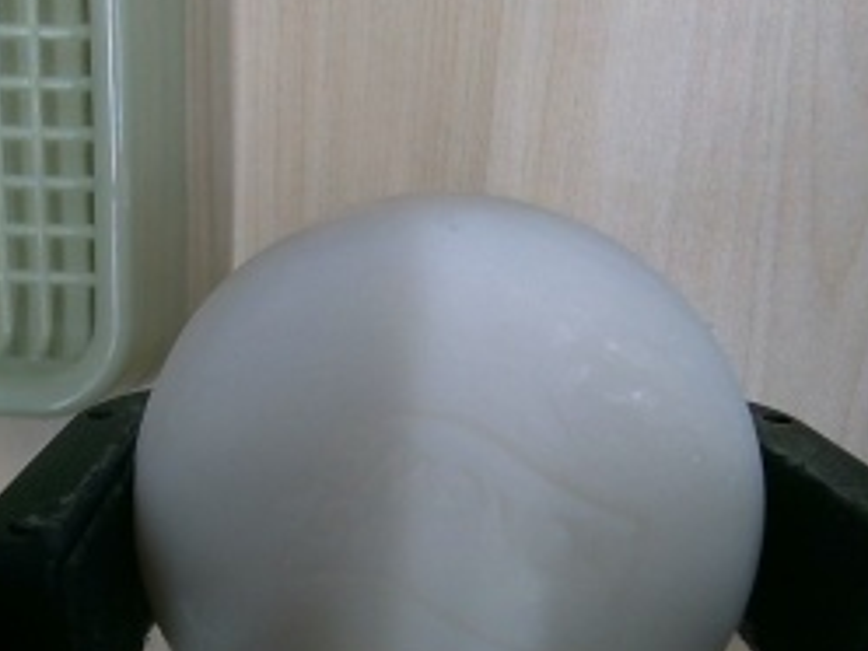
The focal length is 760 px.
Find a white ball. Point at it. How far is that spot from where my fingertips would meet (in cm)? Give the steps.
Where the fingertips would meet: pixel (425, 443), depth ≈ 11.4 cm
White ball: pixel (449, 491), depth ≈ 6.8 cm
Ahead = object depth − fingertip depth = 6.8 − 11.4 = -4.6 cm
Right of the fingertips ≈ -0.2 cm
Down from the fingertips ≈ 0.1 cm
Straight-line distance = √(ahead² + right² + down²) = √((-4.6)² + (-0.2)² + 0.1²) = 4.6 cm
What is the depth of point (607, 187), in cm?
16.7
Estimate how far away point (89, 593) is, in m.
0.071
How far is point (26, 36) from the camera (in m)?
0.153
